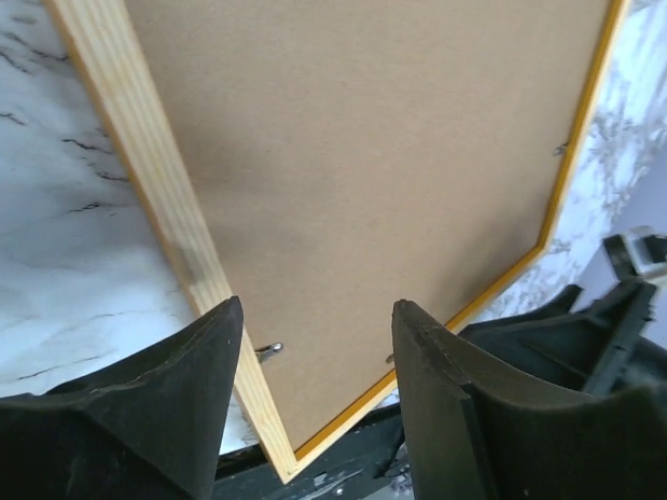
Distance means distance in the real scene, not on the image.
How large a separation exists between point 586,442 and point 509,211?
32.8cm

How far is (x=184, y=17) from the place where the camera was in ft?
0.43

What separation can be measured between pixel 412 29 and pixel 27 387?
21.2 centimetres

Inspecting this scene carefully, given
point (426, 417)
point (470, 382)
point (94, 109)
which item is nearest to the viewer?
point (470, 382)

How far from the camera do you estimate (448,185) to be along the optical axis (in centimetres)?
26.4

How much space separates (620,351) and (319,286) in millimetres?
201

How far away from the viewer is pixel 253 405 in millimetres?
227

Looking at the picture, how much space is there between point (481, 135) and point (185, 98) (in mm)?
186

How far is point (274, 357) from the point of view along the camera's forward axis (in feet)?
0.75

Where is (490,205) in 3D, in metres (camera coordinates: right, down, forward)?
(0.118, -0.034, 0.316)

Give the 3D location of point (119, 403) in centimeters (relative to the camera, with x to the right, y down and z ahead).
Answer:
(-3.2, 2.3, 6.3)

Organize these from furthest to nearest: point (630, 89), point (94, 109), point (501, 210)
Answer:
point (630, 89), point (501, 210), point (94, 109)

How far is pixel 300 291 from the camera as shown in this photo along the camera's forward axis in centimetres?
21.9

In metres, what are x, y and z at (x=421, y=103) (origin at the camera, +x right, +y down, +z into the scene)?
(0.045, -0.074, 0.213)

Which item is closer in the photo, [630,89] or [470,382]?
[470,382]

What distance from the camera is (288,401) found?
258 millimetres

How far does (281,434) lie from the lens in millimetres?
261

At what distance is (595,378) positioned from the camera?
263mm

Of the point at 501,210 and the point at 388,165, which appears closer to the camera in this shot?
the point at 388,165

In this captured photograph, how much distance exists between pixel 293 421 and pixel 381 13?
236mm

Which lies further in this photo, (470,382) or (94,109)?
(94,109)

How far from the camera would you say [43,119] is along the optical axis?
0.391ft
